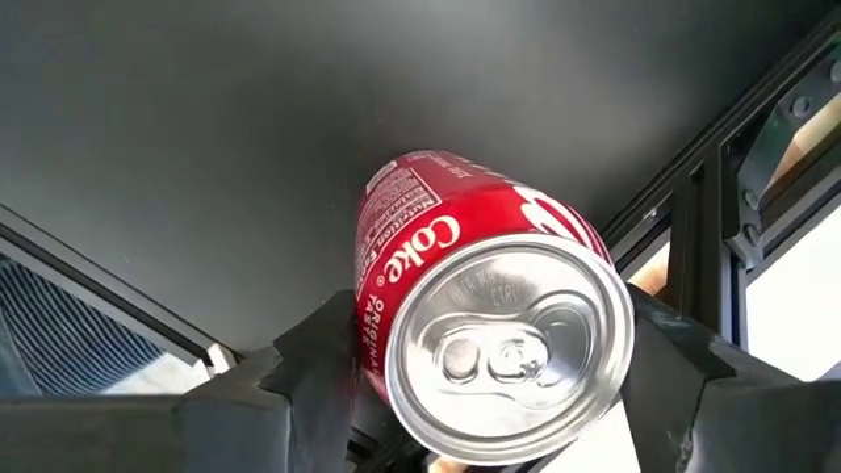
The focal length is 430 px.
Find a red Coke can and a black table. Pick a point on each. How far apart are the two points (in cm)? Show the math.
Red Coke can: at (493, 296), depth ≈ 8.0 cm
Black table: at (196, 105), depth ≈ 17.7 cm
Gap across the image ≈ 12.7 cm
Depth gap = 17.7 - 8.0 = 9.7 cm
Straight-line distance = √(gap across the image² + depth gap²) = √(12.7² + 9.7²) = 16.0 cm
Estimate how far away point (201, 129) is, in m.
0.181
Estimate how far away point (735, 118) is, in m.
0.199
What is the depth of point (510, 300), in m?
0.081
